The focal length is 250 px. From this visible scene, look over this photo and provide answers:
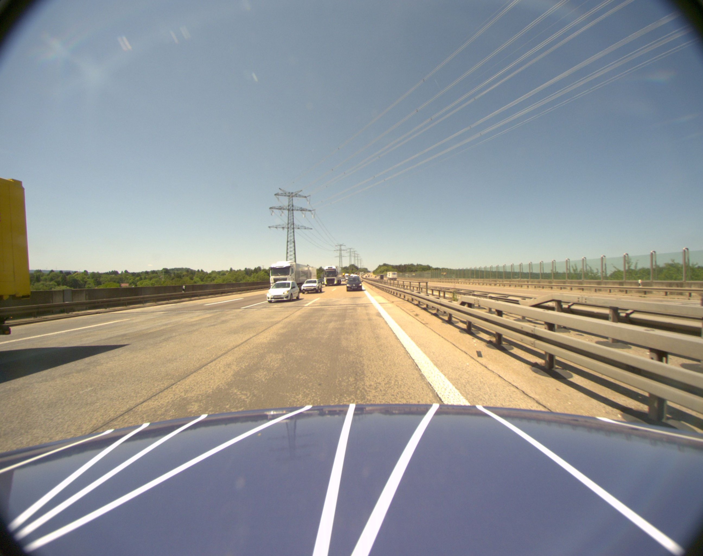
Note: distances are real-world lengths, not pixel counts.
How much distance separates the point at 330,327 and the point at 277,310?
19.5 ft

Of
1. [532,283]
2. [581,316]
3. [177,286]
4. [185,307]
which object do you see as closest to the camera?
[581,316]

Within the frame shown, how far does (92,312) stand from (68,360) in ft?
40.8

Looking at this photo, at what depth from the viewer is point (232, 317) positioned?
11.4 metres

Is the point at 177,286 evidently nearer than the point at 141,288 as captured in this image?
No

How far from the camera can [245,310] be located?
14.2m

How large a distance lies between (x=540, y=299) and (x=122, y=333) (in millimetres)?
22722

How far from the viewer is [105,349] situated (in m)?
6.55

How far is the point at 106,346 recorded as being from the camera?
6811mm

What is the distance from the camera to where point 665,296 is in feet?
61.0

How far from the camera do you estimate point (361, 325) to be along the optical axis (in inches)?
331

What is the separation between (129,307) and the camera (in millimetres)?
16992

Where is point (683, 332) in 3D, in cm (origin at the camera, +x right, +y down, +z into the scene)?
(558, 87, 417)

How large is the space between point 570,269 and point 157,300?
41.8m

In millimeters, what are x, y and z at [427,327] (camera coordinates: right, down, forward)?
(2319, 1460, 7659)

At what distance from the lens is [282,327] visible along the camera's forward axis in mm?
8681

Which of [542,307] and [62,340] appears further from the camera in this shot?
[62,340]

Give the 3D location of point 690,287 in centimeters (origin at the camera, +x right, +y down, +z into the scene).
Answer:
(2449, 49, 1792)

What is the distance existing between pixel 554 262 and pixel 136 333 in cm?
3921

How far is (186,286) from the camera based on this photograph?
23.7 metres

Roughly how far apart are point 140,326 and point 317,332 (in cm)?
791

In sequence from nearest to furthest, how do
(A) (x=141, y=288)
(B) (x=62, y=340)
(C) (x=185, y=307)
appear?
1. (B) (x=62, y=340)
2. (C) (x=185, y=307)
3. (A) (x=141, y=288)

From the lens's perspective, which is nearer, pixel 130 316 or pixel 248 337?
pixel 248 337
